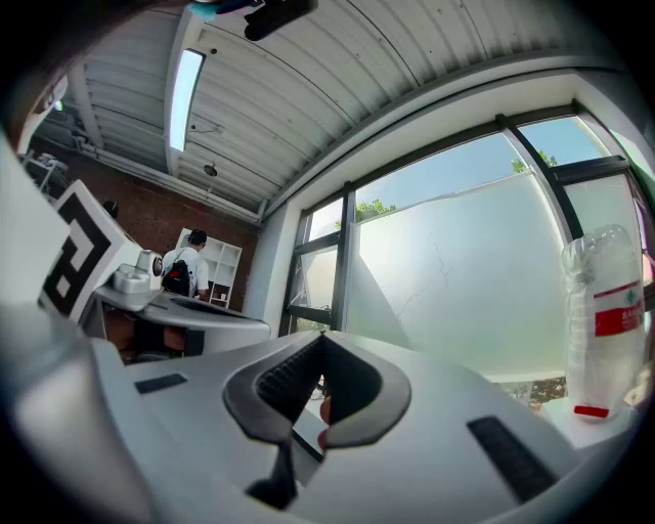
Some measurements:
From where this photo was taken, how far away is the spot at pixel 337,295? Answer: The distance from the camera to the spot at pixel 337,295 is 1.32 m.
From where this photo was taken, how far away is the spot at pixel 424,213? Answer: The image puts the spot at pixel 424,213 at a depth of 1.04 m.
Guess how far the spot at pixel 232,307 is from the lens. Answer: The estimated depth of the spot at pixel 232,307 from the camera is 2.39 m.
